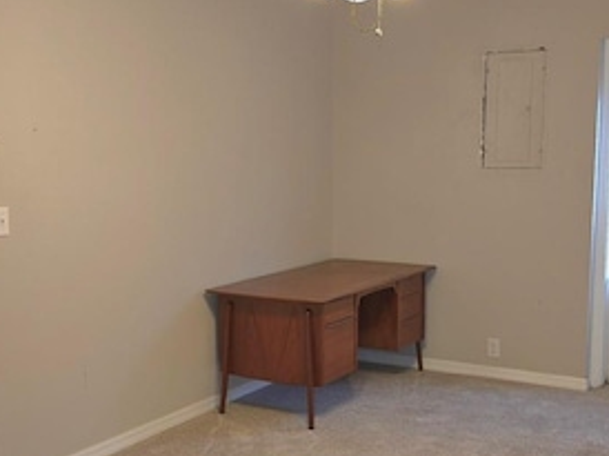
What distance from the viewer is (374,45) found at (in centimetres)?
578

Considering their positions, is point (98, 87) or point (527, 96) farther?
point (527, 96)

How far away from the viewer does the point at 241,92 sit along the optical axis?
16.6 ft

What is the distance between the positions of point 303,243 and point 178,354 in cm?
136

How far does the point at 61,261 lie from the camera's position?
13.0 feet

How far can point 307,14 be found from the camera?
5629 millimetres

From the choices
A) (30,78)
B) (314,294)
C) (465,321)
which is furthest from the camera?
(465,321)

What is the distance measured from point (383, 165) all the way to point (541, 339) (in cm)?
149

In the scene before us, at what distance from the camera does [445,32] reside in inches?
218

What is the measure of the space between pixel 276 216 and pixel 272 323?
932 millimetres

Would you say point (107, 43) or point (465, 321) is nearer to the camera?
point (107, 43)

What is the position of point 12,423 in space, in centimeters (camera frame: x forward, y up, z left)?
(375, -84, 126)

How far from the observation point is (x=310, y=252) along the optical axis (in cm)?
581

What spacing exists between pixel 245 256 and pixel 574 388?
2134mm

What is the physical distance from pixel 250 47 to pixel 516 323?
233 centimetres

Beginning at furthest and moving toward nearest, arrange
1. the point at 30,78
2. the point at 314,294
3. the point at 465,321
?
the point at 465,321, the point at 314,294, the point at 30,78

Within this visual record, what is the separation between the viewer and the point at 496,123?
5.44 metres

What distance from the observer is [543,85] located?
530 centimetres

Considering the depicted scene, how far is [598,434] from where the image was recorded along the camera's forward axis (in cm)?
453

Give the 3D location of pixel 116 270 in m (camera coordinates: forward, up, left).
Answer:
(4.26, -0.21, 0.91)

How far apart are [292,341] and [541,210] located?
1794 mm

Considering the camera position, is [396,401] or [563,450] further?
[396,401]

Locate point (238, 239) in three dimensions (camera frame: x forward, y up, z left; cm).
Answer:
(512, -7, 38)
